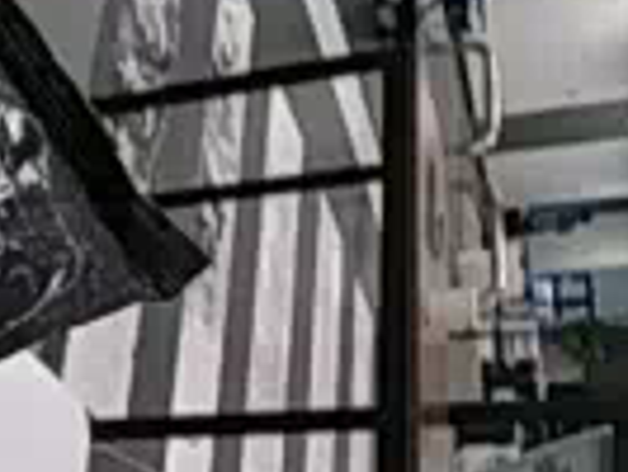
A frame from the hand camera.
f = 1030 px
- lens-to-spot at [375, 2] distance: 27.3 ft.
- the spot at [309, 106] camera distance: 18.6 ft.
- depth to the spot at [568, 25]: 30.3 ft.
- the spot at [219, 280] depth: 12.5 ft.
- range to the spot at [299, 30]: 18.3 ft.
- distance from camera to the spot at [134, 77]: 10.4 ft.
